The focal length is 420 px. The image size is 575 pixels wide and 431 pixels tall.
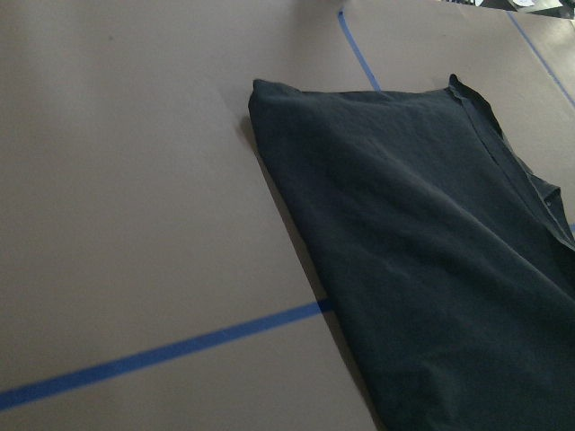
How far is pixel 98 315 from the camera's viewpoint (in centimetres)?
26.1

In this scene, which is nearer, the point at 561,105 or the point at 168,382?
the point at 168,382

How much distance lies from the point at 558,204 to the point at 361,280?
0.319 m

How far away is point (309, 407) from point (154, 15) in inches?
14.74

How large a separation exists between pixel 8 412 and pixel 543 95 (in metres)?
0.735

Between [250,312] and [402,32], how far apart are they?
44.9cm

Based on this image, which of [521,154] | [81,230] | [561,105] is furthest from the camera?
[561,105]

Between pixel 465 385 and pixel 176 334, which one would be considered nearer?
pixel 176 334

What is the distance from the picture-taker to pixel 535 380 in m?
0.360

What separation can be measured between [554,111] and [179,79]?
55.3cm

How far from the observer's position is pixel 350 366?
1.012 ft

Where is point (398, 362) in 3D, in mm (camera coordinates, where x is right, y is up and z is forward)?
(83, -109, 316)

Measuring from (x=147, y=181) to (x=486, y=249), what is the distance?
321 millimetres

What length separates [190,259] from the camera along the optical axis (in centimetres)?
30.2

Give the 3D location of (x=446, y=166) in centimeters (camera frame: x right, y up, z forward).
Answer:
(17.5, 5.7, 46.2)

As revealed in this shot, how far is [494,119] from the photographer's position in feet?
1.710

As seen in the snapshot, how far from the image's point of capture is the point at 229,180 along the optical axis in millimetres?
346

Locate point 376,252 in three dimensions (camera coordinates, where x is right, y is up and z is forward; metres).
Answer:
(0.076, -0.030, 0.359)

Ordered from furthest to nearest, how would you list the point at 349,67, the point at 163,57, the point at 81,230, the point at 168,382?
1. the point at 349,67
2. the point at 163,57
3. the point at 81,230
4. the point at 168,382

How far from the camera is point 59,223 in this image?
0.914 feet

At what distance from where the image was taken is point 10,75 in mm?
315

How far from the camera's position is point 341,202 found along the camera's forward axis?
0.374 metres

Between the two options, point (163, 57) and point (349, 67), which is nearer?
point (163, 57)
